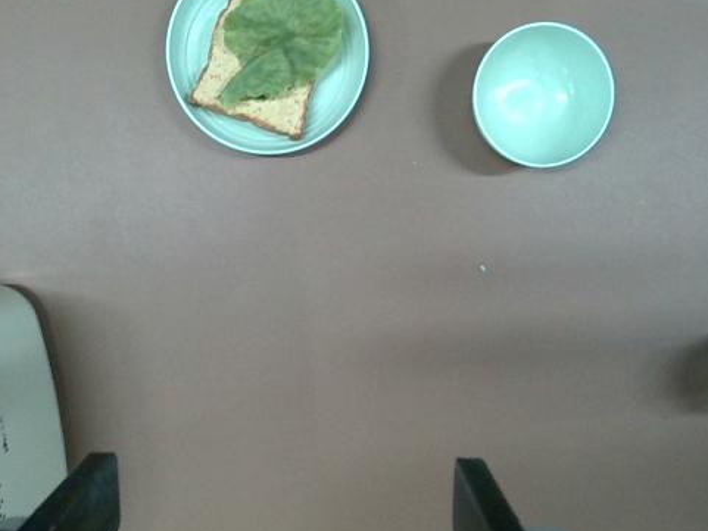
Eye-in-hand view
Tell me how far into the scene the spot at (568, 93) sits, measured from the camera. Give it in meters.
0.586m.
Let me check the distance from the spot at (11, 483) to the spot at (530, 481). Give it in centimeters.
52.1cm.
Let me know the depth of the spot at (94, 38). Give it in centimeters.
56.7cm.
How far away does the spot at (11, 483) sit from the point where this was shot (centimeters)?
47.4cm.
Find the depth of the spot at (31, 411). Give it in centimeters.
52.1cm.
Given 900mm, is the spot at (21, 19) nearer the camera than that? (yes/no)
Yes.
